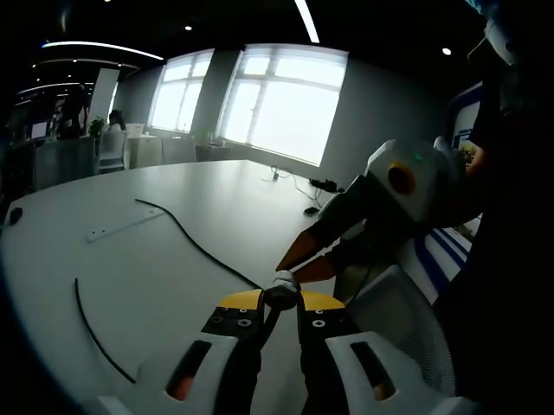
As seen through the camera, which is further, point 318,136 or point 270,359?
point 318,136

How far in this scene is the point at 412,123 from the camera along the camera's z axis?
1684mm

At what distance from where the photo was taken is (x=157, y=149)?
113.79 inches

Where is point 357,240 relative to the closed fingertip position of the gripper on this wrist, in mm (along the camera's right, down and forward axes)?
(73, -27, 54)

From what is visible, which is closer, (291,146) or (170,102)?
(291,146)

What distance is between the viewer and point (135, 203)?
1.713 ft

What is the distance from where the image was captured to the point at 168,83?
3158 mm

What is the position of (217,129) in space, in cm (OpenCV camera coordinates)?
(-108.7, -139.1, 283.9)

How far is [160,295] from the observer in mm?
265

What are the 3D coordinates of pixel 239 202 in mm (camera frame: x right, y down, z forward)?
(-186, -29, 818)

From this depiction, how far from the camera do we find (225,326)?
0.069 m

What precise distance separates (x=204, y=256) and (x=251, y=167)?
1489 mm

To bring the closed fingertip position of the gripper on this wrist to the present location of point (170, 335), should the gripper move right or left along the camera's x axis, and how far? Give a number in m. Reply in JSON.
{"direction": "left", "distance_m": 0.180}

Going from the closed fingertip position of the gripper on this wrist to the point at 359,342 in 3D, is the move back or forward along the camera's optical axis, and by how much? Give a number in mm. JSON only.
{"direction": "back", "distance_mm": 61}

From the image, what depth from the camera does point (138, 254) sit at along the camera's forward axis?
0.329 meters

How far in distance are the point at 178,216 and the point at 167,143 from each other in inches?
55.47

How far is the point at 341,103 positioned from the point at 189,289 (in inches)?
97.98

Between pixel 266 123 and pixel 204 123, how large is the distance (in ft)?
4.156

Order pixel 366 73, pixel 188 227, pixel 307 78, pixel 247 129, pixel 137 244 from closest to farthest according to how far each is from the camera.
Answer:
pixel 137 244
pixel 188 227
pixel 366 73
pixel 307 78
pixel 247 129

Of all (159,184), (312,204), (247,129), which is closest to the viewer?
(159,184)

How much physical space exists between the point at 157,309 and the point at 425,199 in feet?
1.321

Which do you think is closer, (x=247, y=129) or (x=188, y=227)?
(x=188, y=227)

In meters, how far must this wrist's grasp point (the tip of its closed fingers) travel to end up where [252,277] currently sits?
0.314

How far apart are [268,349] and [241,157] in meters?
2.784

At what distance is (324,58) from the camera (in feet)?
6.426

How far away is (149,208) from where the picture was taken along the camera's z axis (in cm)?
52.6

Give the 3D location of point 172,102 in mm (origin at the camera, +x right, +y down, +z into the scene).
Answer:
(-2499, -2483, 3176)
